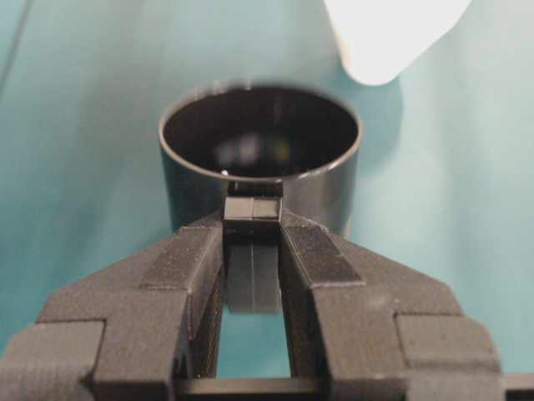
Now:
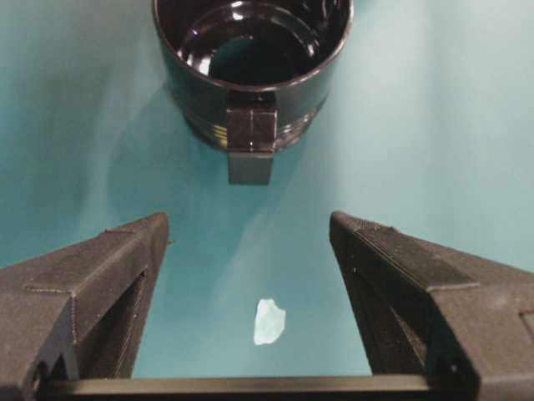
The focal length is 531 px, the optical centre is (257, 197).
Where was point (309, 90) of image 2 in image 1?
moved
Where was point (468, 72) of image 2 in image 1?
[497, 228]
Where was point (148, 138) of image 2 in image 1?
hidden
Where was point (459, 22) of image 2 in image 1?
[483, 174]
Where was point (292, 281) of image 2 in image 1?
out of view
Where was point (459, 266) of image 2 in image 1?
on the gripper
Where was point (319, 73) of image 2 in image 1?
moved
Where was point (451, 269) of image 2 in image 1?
on the gripper
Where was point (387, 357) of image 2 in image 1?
on the gripper
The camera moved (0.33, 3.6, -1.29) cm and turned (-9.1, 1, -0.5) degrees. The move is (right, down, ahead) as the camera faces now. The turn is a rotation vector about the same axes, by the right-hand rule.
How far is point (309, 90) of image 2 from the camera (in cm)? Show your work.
Match in image 1: it moved, so can't triangulate
Depth by eye ≈ 18.0 cm
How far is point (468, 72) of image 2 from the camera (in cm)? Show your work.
Match in image 1: (497, 228)
Lens distortion: small
Without the rotation = (497, 228) rotated by (9.1, -1, 0.5) degrees = (487, 146)
Disparity in y = 146 − 72 = 74 px
Pixels from centre = 146 − 197 = -51 px
Depth = (focal length × move down − pixels from centre × move ahead) / disparity = (531 × 3.6 − (-51) × (-1.29)) / 74 = (1911.6 − 65.79) / 74 = 1845.81 / 74 = 24.9 cm
